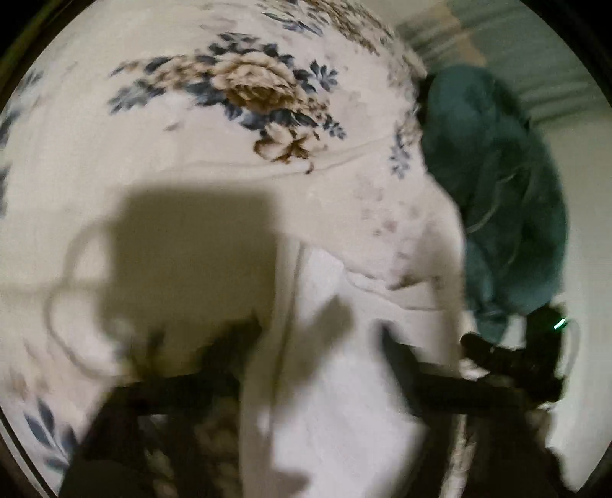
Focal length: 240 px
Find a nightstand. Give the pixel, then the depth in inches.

Not in frame.

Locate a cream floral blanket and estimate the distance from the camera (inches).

(160, 153), 4.7 inches

